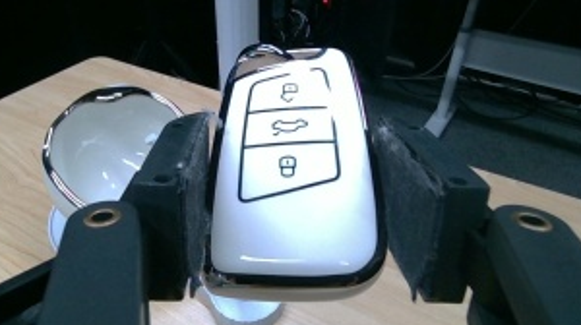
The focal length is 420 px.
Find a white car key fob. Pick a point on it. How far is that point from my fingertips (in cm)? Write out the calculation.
Where the fingertips would meet: pixel (290, 157), depth ~ 11.2 cm
White car key fob: pixel (299, 236), depth ~ 8.6 cm
Forward = object depth - fingertip depth = 8.6 - 11.2 = -2.6 cm
Right of the fingertips ~ 0.0 cm
Down from the fingertips ~ 1.5 cm
Total distance = sqrt(forward**2 + right**2 + down**2) = sqrt((-2.6)**2 + 0.0**2 + 1.5**2) = 3.0 cm
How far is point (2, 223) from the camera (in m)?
0.412
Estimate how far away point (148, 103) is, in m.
0.376
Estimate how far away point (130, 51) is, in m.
1.771
